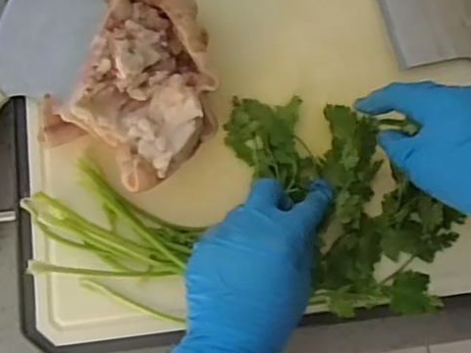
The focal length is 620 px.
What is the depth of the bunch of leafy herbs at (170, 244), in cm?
45.9
